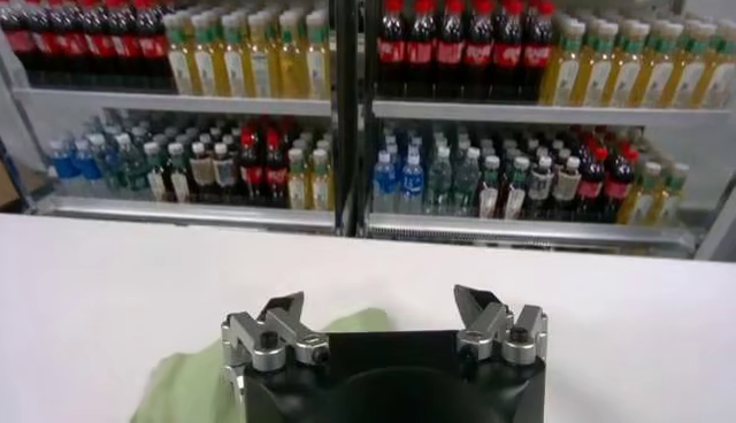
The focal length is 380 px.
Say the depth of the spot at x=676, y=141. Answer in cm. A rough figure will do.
Roughly 117 centimeters from the viewpoint.

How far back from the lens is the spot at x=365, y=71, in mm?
907 millimeters from the camera.

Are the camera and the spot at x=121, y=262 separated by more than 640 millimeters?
no

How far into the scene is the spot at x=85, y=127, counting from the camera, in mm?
Its depth is about 1250 millimeters.

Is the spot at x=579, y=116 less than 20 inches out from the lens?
no

